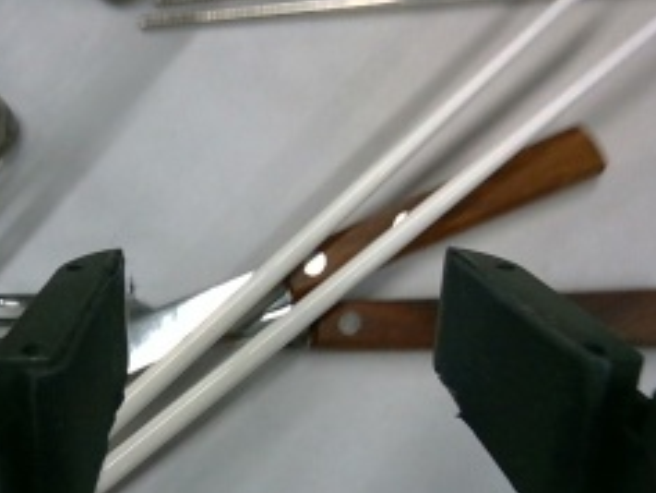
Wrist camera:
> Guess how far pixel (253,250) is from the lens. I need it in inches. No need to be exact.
The camera is 7 in from pixel (253,250).
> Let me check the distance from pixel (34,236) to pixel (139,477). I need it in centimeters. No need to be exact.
Approximately 8 cm.
